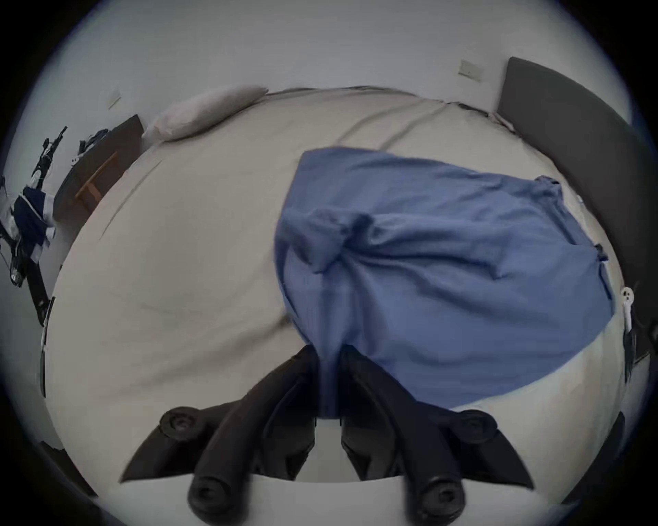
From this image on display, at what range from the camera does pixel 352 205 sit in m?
0.192

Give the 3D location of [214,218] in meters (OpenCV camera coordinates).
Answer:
(-0.130, -0.051, 0.192)

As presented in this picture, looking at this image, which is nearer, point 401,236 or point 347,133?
point 401,236

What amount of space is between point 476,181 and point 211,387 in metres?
0.391

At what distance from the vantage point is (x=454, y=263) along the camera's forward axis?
0.152 m

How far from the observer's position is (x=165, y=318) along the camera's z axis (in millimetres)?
126

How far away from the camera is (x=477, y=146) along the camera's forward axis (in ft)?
1.037

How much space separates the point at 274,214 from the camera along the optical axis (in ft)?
0.611

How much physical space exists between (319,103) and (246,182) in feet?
1.551

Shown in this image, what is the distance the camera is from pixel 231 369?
0.358 ft

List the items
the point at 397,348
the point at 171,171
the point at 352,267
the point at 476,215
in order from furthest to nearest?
1. the point at 171,171
2. the point at 476,215
3. the point at 352,267
4. the point at 397,348

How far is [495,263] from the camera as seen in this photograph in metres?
0.146

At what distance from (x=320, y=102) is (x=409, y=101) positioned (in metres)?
0.370

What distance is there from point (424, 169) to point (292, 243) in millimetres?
211

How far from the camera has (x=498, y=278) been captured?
14.4cm

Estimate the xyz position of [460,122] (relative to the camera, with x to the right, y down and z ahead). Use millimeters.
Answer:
(435, -471, 433)

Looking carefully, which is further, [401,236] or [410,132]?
[410,132]

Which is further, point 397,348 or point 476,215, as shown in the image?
point 476,215

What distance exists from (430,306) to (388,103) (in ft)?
2.206

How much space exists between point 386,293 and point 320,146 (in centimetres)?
25.5

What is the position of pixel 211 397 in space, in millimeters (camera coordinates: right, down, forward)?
(-80, 91, 97)

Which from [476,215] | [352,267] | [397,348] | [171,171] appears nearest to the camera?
[397,348]

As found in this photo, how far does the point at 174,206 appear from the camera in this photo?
21.8 centimetres
